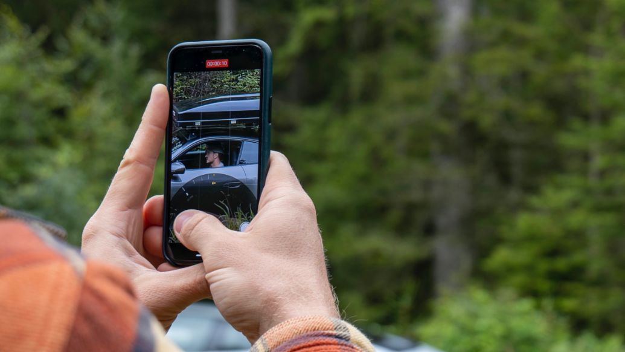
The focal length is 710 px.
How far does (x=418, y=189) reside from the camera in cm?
1373

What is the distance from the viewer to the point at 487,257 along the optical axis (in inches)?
533

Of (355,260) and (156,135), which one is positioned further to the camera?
(355,260)

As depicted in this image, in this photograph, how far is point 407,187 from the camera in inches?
539

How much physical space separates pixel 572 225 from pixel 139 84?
754 cm

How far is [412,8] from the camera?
13.7 metres

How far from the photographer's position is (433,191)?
1373cm

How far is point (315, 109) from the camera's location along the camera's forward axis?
1548 cm

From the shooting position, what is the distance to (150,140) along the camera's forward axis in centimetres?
158

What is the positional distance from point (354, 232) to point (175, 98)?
1225cm

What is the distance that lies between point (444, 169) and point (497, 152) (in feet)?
5.70

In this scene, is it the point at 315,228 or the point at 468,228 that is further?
the point at 468,228

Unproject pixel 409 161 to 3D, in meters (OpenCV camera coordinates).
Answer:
(1.82, -0.28, 13.40)

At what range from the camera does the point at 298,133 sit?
14.9m

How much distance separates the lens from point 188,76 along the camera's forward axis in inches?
65.4

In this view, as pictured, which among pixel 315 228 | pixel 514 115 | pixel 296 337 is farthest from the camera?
pixel 514 115

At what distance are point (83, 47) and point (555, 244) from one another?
8.44 meters

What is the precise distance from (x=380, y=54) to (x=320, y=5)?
5.29 ft

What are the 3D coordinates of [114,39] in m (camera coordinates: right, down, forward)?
(-3.66, -2.53, 13.15)

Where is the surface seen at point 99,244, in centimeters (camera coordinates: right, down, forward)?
(-46, 15, 153)

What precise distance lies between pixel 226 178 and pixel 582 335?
8.50 m

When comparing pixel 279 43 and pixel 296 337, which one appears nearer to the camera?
pixel 296 337

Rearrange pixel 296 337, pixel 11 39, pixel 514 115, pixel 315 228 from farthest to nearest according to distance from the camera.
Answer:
pixel 514 115 → pixel 11 39 → pixel 315 228 → pixel 296 337
